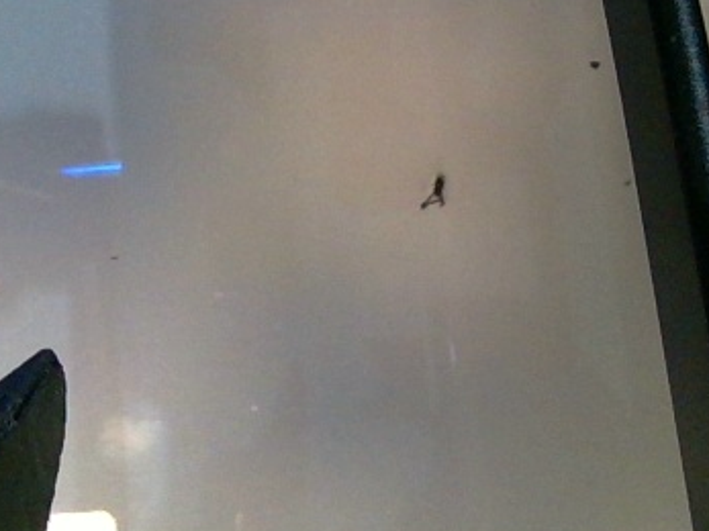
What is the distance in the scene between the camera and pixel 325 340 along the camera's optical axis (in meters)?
0.268

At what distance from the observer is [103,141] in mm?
268

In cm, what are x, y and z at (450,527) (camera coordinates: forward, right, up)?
(26.5, 3.0, -8.3)

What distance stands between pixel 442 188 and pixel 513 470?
95mm

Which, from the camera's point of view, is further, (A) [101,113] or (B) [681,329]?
(A) [101,113]

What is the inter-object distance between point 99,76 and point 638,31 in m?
0.211

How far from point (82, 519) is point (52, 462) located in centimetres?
17.1

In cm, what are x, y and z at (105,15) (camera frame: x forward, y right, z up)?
(27.4, -8.7, 8.7)

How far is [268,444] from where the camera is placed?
10.32 inches

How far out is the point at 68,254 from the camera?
26.2 centimetres

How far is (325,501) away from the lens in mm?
262

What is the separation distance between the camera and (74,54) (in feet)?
0.890

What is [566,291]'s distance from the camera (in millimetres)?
278

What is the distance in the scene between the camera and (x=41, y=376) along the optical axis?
93 millimetres

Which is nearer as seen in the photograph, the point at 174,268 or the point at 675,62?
the point at 675,62

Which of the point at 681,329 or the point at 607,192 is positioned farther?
the point at 607,192

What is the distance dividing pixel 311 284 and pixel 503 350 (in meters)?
0.067

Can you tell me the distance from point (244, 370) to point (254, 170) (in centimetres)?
6.6

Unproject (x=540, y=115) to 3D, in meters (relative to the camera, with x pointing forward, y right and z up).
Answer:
(0.285, 0.065, 0.053)

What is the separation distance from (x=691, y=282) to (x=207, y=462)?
0.193m

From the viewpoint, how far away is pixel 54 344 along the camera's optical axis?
25.8cm
